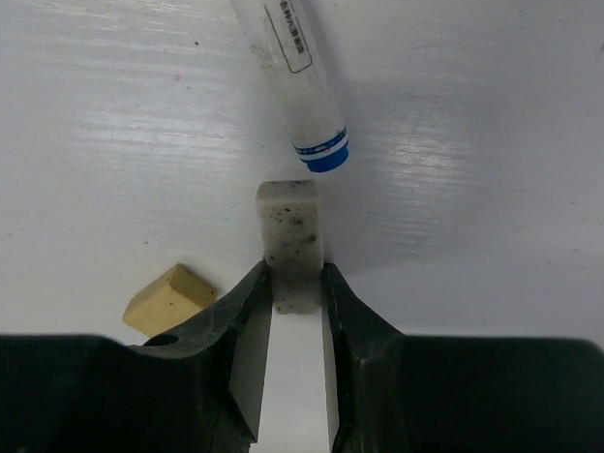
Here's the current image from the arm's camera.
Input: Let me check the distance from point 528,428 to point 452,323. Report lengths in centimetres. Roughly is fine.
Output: 14 cm
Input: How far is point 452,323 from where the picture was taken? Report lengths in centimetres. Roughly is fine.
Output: 16 cm
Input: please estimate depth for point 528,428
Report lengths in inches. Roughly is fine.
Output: 1 in
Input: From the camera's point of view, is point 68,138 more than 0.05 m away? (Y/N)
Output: Y
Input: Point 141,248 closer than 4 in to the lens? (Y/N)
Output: N
